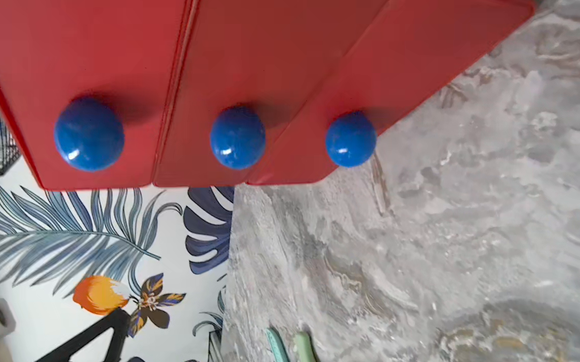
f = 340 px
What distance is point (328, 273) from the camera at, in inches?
12.2 inches

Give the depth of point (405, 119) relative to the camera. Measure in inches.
9.3 inches

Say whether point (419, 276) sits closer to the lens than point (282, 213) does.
yes

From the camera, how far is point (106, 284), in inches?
20.5 inches

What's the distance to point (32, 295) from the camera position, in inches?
18.4 inches

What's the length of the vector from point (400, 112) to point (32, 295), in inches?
22.0 inches

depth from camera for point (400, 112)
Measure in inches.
9.0 inches

